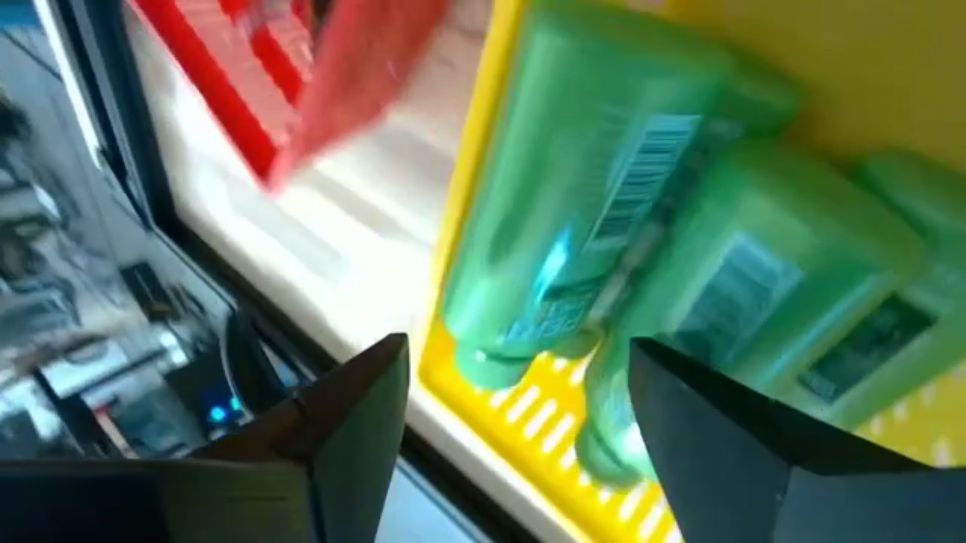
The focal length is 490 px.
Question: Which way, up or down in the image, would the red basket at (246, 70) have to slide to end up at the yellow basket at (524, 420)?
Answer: down

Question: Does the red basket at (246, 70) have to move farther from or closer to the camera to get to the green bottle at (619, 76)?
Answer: closer

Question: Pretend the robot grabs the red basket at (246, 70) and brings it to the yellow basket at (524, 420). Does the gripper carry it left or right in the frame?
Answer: right

